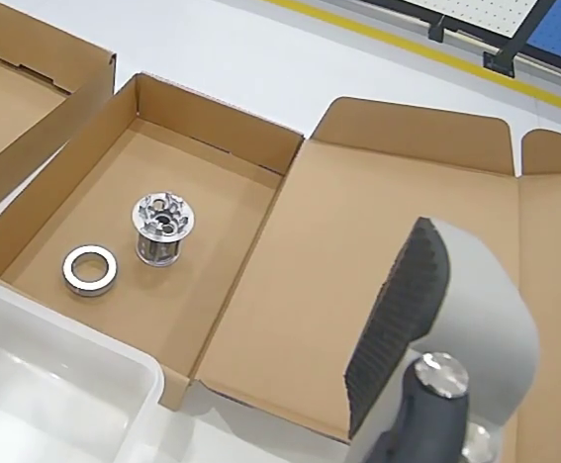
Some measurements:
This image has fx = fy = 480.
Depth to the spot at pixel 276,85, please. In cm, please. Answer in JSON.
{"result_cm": 141.1}
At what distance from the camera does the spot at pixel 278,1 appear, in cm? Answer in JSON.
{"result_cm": 174.0}
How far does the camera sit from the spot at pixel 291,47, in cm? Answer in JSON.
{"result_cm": 155.6}
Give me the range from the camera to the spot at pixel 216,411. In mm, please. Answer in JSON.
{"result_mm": 399}
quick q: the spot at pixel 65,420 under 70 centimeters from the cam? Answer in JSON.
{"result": true}
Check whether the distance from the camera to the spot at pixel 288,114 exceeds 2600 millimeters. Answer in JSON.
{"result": false}
